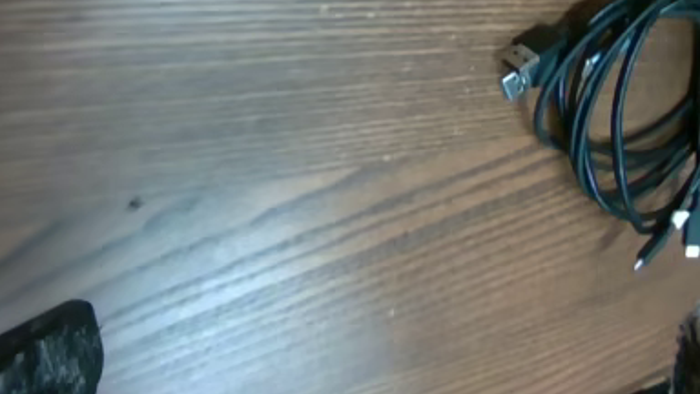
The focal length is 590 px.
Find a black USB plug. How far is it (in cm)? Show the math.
Pixel: (533, 53)
Endpoints: (502, 86), (558, 30)
Size in the image = sqrt((558 - 502)^2 + (86 - 30)^2) = 79 px
Actual size ≈ 3.7 cm
Depth = focal length * actual size / size in the image = 590 * 3.7 / 79 = 27.6 cm
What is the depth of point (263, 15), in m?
0.22
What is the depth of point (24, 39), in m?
0.19
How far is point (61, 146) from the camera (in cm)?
20.7
